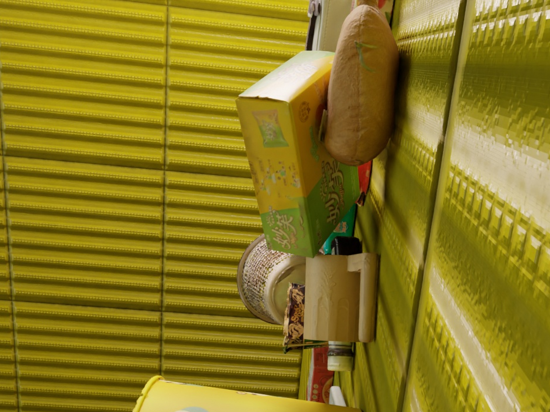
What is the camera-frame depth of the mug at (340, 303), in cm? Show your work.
Edge pixels: (339, 254), (339, 341)
Actual size across the view: about 10.8 cm
Size in pixels = 341 - 254 = 87 px
Focal length: about 540 px
Distance = focal length * actual size / size in pixels = 540 * 10.8 / 87 = 67.0 cm
